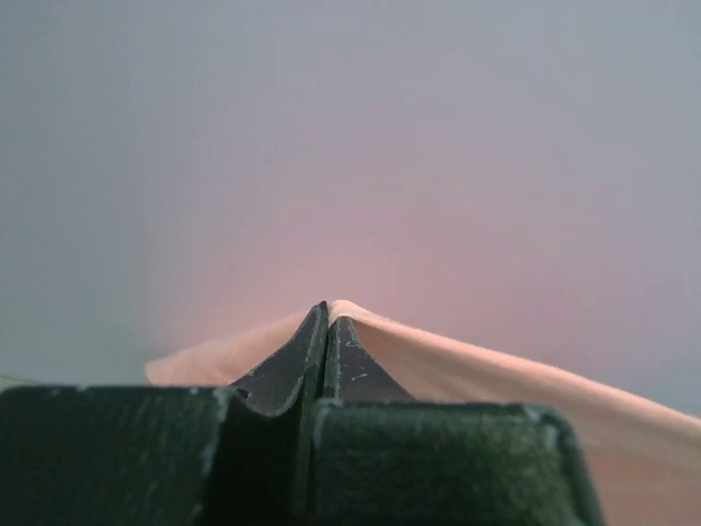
Query: What's the as-the-crow-flies distance from point column 472, row 146 to point column 70, row 285?
1) 390 mm
2) 693 mm
Result: 1) 390 mm
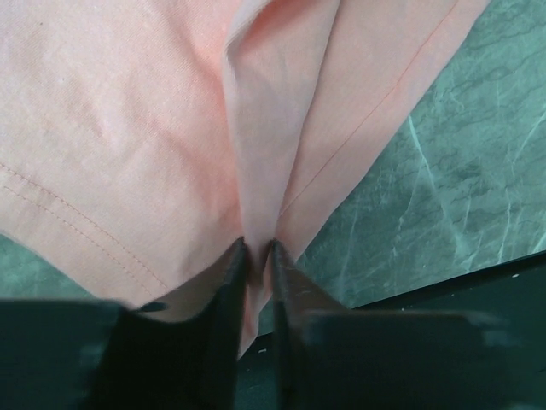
Query: What's the as-the-crow-flies distance from point column 348, row 260 to point column 220, row 27?
1) 184 mm
2) 122 mm
Result: 2) 122 mm
